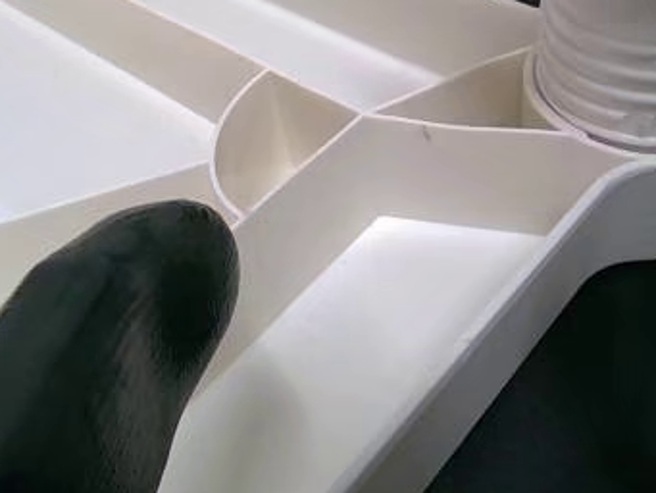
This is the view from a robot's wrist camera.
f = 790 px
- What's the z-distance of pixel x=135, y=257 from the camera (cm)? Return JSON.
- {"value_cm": 8.0}
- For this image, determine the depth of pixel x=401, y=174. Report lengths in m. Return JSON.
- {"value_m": 0.176}
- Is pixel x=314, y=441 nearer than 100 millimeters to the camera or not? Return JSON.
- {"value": false}
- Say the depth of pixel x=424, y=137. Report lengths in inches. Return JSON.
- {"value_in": 6.5}
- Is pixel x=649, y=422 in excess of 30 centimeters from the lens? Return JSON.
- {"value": false}
